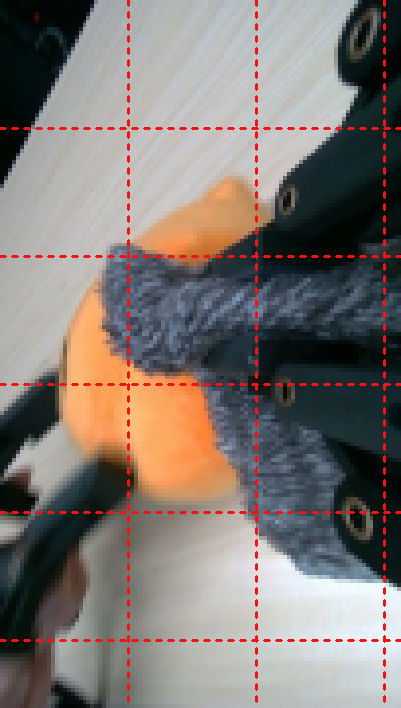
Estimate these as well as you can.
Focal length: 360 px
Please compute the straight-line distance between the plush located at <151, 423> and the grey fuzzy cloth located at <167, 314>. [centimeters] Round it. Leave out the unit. 4
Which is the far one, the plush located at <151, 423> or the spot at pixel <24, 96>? spot at pixel <24, 96>
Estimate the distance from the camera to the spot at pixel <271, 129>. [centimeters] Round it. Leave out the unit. 21
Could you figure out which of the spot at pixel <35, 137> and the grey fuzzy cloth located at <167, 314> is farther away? spot at pixel <35, 137>
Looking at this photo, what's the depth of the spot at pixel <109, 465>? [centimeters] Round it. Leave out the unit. 13
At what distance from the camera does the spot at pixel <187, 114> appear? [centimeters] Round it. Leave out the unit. 26
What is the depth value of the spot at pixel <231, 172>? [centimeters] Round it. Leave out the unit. 23
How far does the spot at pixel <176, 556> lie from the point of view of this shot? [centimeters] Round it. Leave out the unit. 23
